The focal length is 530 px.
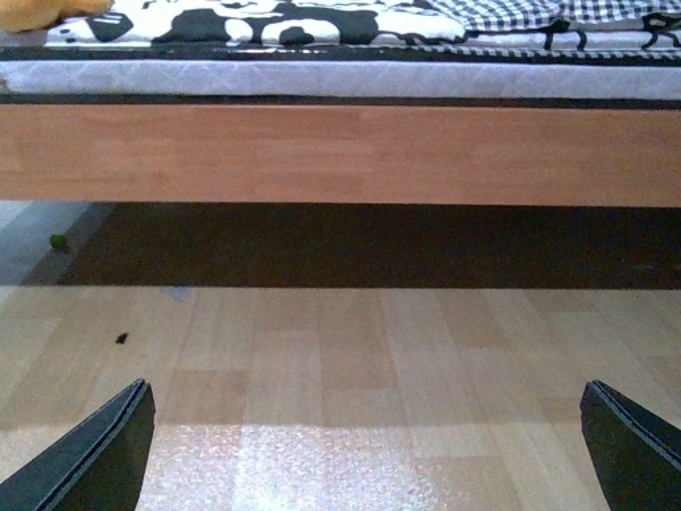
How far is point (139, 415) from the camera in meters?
0.09

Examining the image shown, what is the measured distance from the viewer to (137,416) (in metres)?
0.09

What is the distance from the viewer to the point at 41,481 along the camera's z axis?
0.07 m

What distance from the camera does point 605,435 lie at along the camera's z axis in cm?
9.4

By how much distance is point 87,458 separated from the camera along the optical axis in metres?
0.07

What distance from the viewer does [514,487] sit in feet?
2.31

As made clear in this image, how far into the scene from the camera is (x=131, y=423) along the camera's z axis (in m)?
0.09
